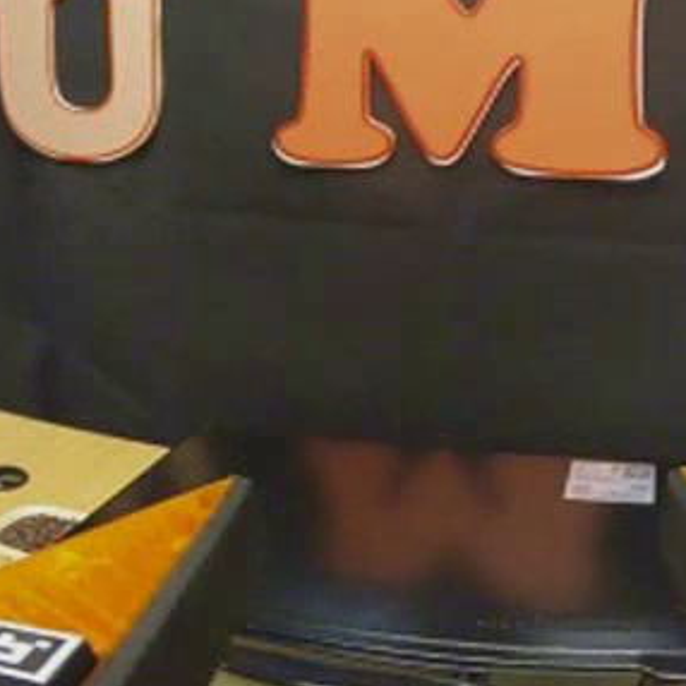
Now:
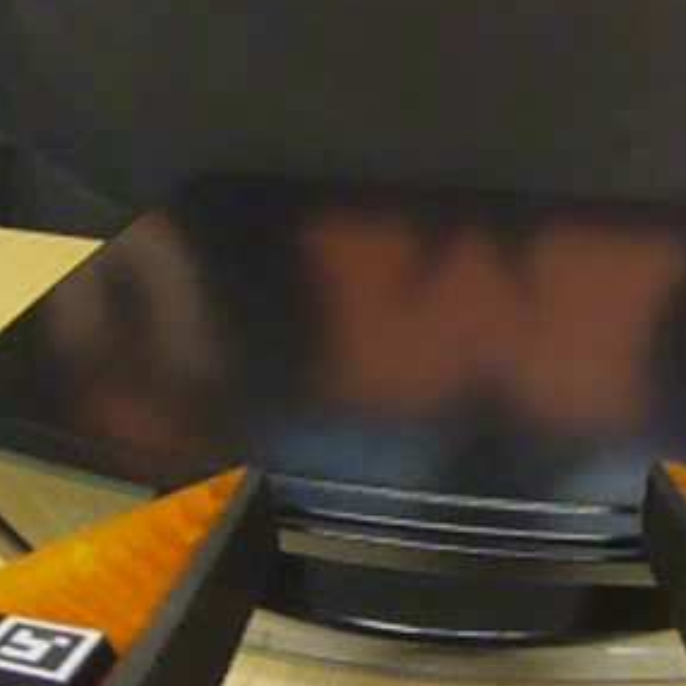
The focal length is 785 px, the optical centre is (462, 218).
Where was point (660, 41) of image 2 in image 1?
[587, 296]
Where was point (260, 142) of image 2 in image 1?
[263, 370]
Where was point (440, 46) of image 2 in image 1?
[407, 301]
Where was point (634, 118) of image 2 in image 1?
[568, 359]
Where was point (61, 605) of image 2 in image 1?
on the gripper
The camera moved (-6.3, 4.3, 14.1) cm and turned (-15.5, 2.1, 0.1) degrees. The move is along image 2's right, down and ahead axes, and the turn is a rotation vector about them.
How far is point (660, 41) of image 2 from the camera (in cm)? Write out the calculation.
In image 1: (587, 296)
Lens distortion: too large to triangulate
Depth by eye ≈ 58.2 cm
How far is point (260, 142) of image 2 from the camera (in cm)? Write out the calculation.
In image 1: (263, 370)
Lens distortion: too large to triangulate
Depth by eye ≈ 68.7 cm
